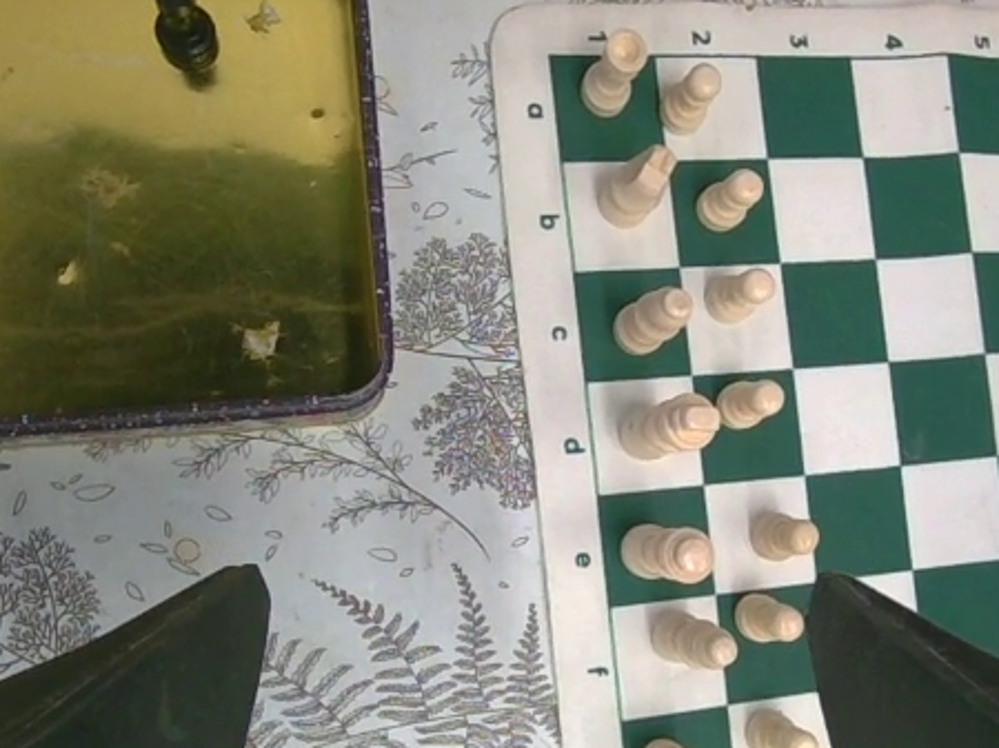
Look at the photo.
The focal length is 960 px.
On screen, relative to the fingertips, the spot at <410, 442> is higher.
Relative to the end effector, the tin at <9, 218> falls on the left.
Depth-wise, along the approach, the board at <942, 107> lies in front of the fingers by 24.4 centimeters.
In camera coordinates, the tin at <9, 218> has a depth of 28.0 centimeters.
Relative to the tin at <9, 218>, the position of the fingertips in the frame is lower.
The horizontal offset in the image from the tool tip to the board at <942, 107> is 14.3 centimeters to the right.
